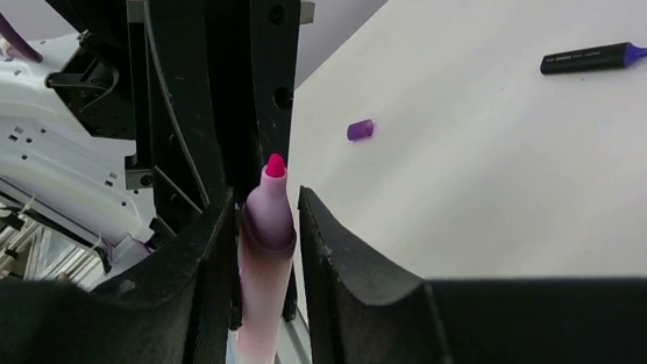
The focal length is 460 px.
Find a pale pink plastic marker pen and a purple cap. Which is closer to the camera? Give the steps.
Pale pink plastic marker pen: pixel (268, 233), depth ~ 13.0 cm
Purple cap: pixel (361, 129), depth ~ 59.3 cm
Compare the depths: 13.0 < 59.3
Answer: pale pink plastic marker pen
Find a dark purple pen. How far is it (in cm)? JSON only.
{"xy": [617, 56], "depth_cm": 41.5}
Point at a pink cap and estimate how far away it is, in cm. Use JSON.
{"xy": [276, 164], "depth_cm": 12.4}
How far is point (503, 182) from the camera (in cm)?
43.2
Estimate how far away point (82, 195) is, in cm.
47.7
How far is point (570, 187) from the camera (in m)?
0.386
